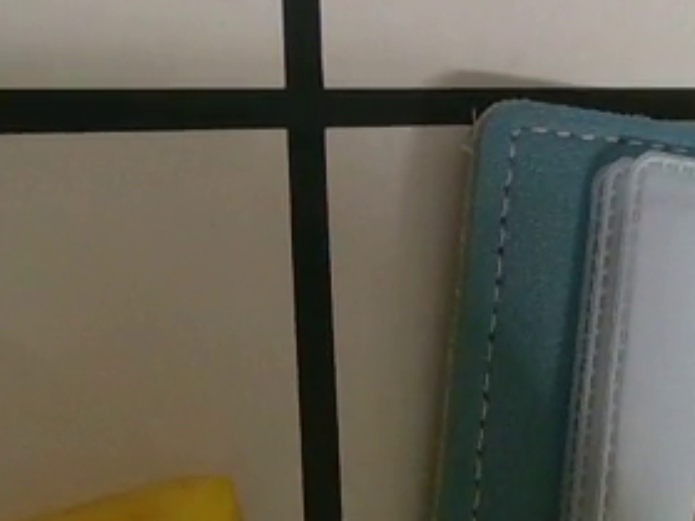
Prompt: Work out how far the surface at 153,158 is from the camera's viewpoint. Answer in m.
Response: 0.093 metres.

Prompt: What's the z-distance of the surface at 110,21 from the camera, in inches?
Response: 3.6 inches.

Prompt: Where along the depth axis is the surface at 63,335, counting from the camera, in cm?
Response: 9.2 centimetres.

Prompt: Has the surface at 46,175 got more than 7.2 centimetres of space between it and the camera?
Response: Yes.

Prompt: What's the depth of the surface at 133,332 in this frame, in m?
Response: 0.094 metres.

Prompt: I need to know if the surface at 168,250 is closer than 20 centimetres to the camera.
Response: Yes.

